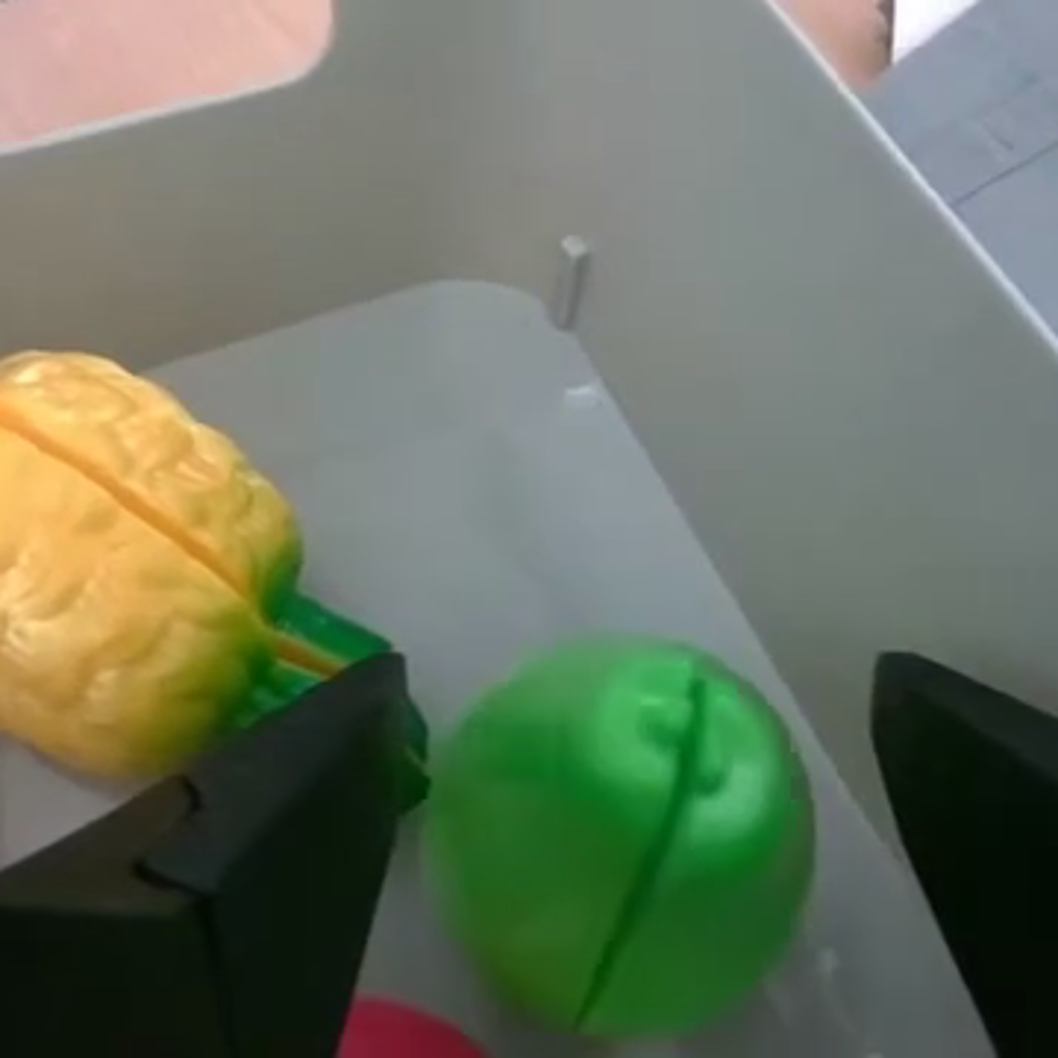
### Give the position of the green round toy in the camera frame (x right, y up, z forward), in m.
(0.005, -0.025, 0.088)

### Locate the toy pineapple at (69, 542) in 3D relative to the camera. Output x, y, z in m, where the axes are x right, y up, z forward.
(-0.055, 0.000, 0.106)

